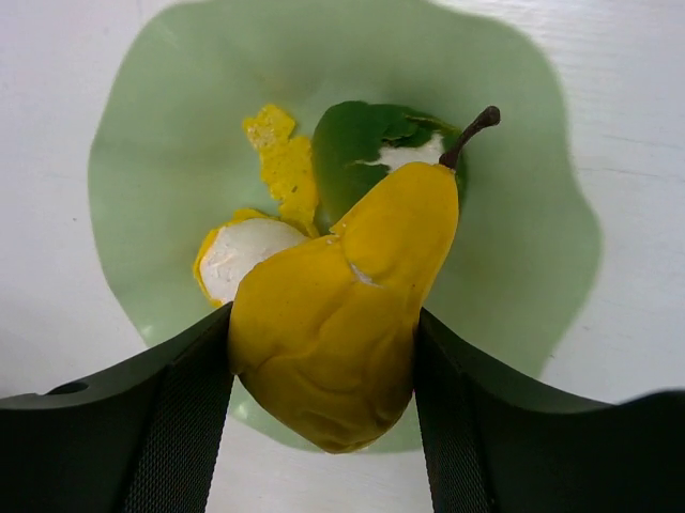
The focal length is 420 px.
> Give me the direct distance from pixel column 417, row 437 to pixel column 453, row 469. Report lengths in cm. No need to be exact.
14
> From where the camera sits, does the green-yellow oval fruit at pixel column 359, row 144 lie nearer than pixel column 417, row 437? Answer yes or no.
Yes
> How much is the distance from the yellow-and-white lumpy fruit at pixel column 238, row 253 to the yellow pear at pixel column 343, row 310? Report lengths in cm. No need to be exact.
11
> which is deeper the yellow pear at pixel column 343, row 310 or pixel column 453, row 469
yellow pear at pixel column 343, row 310
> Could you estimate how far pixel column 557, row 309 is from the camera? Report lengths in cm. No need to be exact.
18
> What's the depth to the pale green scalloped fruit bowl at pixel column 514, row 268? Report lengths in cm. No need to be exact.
19
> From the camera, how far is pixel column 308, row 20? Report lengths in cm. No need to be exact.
16
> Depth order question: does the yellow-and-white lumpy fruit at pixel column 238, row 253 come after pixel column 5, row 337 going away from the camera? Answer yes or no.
No
